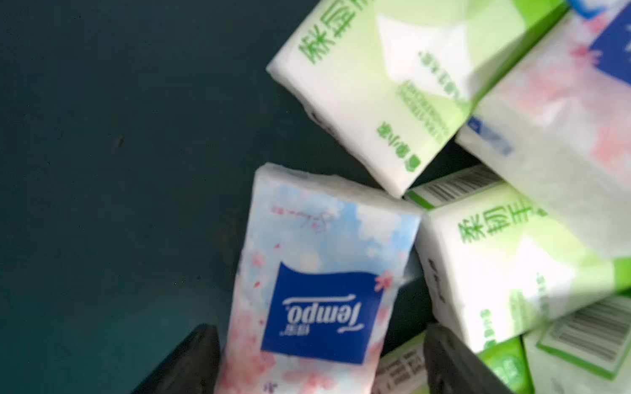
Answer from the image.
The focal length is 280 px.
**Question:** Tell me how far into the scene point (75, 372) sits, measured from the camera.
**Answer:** About 114 millimeters.

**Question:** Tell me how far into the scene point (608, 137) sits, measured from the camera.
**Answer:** About 62 millimeters.

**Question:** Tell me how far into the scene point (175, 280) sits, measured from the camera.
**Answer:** About 109 millimeters.

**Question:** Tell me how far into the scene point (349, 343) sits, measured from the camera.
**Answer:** About 87 millimeters.

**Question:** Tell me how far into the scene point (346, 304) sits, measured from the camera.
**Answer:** About 84 millimeters.

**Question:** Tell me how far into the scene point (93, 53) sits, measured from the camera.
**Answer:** About 90 millimeters.

